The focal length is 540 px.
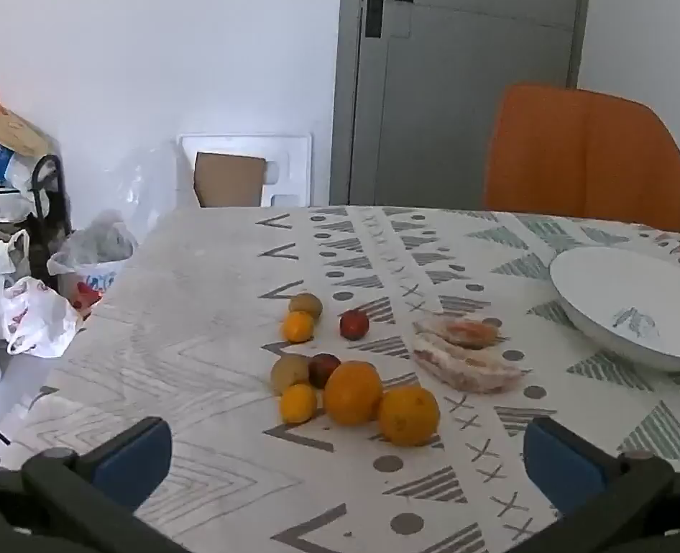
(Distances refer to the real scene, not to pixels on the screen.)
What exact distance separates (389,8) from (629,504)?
6.036ft

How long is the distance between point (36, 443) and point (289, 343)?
0.686 ft

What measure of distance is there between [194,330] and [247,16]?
1527 mm

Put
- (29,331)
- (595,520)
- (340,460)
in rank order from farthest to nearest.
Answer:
(29,331), (340,460), (595,520)

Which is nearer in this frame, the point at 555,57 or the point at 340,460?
the point at 340,460

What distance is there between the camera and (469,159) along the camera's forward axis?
6.259 feet

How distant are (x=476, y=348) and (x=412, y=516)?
18.6 centimetres

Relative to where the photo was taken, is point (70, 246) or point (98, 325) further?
point (70, 246)

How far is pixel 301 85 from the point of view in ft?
5.773

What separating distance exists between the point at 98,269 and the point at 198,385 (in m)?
1.439

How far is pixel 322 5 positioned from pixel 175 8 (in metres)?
0.497

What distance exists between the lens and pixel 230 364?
0.392m

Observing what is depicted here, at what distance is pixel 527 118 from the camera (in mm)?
897

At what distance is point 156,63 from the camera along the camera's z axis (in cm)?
167.7

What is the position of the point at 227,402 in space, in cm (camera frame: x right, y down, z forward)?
(-7.7, 8.6, 35.5)

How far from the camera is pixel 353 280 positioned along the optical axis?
0.509m

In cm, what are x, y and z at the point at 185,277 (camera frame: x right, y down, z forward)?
(-15.1, 0.0, 50.9)

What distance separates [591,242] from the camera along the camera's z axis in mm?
641

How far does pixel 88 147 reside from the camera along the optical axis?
1779 millimetres

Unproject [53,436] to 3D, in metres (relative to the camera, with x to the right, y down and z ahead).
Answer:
(-0.191, 0.104, 0.308)

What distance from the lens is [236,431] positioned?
0.333 meters

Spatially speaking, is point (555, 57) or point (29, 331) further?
point (555, 57)

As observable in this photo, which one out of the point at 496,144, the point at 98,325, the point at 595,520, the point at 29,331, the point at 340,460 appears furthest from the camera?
the point at 29,331
